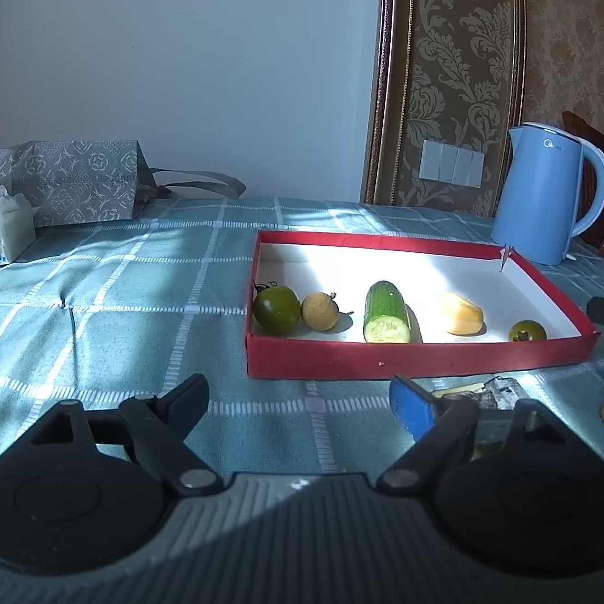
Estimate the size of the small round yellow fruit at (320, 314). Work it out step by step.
Real span ≈ 2.8 cm
Endpoints: (320, 292), (320, 331)
Apparent span = 331 - 292 = 39 px
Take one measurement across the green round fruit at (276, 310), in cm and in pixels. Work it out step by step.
Real span ≈ 3.4 cm
Endpoints: (252, 310), (300, 310)
Apparent span = 300 - 252 = 48 px
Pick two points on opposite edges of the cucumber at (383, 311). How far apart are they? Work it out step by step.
Real span ≈ 3.0 cm
Endpoints: (364, 311), (406, 311)
Apparent span = 406 - 364 = 42 px
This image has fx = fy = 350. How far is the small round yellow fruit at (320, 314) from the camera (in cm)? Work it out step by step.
Distance = focal length × real span / apparent span = 350 × 2.8 / 39 = 25.1 cm
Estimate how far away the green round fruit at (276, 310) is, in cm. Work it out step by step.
Distance = focal length × real span / apparent span = 350 × 3.4 / 48 = 24.8 cm
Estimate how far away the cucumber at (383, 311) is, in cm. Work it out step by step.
Distance = focal length × real span / apparent span = 350 × 3.0 / 42 = 25.0 cm
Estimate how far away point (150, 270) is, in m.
0.339
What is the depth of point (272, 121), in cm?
66.1
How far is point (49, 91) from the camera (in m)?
0.547
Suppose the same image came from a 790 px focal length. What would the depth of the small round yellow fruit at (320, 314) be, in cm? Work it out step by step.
Distance = focal length × real span / apparent span = 790 × 2.8 / 39 = 56.7 cm
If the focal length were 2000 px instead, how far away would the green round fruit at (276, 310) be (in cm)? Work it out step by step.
Distance = focal length × real span / apparent span = 2000 × 3.4 / 48 = 141.7 cm
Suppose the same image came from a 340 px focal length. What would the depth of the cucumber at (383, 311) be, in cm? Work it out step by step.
Distance = focal length × real span / apparent span = 340 × 3.0 / 42 = 24.3 cm
